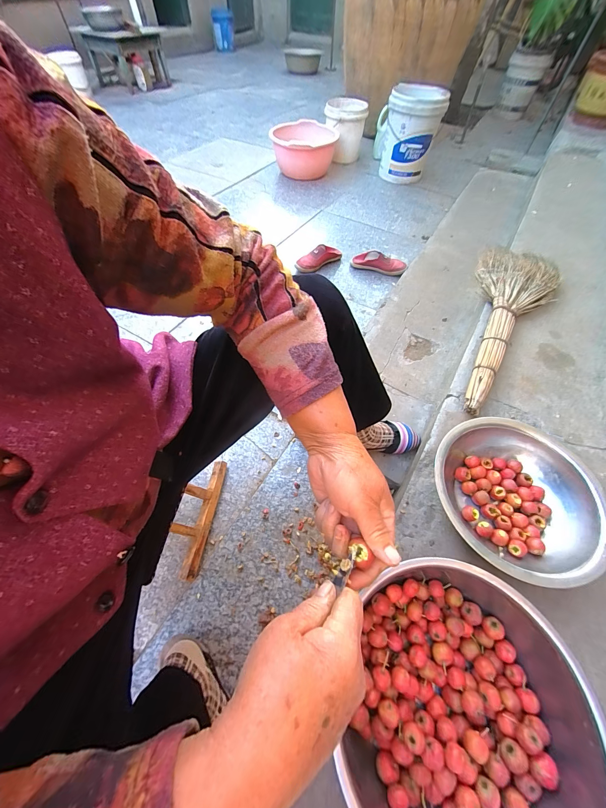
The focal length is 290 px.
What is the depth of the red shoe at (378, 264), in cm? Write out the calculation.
Edges: (352, 257), (406, 269)
Real size parallel to the image plane ≈ 24.3 cm
Size in the image = sqrt((406 - 352)^2 + (269 - 257)^2) = 55 px
Distance = focal length * real size / size in the image = 290 * 24.3 / 55 = 128.1 cm
